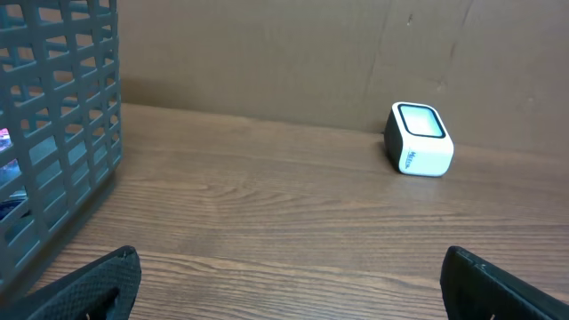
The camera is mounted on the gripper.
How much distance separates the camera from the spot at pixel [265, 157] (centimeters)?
about 48.2 centimeters
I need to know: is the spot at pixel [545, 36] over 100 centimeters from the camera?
no
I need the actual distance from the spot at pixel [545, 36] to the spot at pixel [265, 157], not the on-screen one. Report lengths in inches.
about 22.5 inches
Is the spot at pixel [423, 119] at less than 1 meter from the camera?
yes
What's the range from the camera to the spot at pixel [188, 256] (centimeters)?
about 29.4 centimeters
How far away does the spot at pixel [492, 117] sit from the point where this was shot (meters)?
about 0.618 meters
